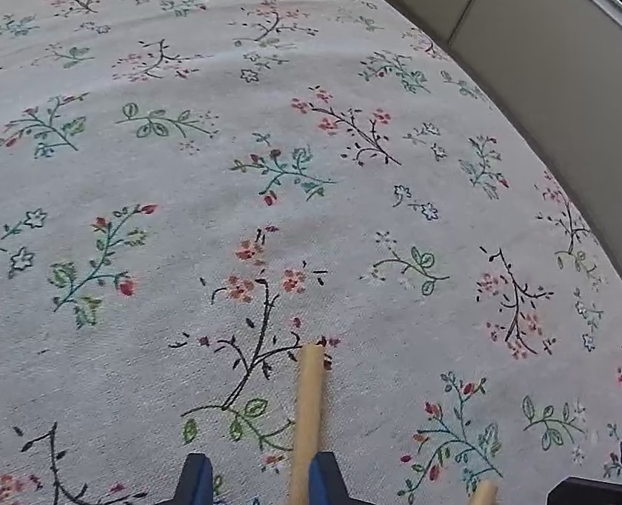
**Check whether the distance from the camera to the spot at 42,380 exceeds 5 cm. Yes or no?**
yes

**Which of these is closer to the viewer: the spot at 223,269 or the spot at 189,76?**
the spot at 223,269

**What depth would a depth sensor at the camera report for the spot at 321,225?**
18 cm

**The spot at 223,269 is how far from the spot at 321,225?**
5 cm

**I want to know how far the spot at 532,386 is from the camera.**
17 cm

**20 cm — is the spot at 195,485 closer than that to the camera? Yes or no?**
yes

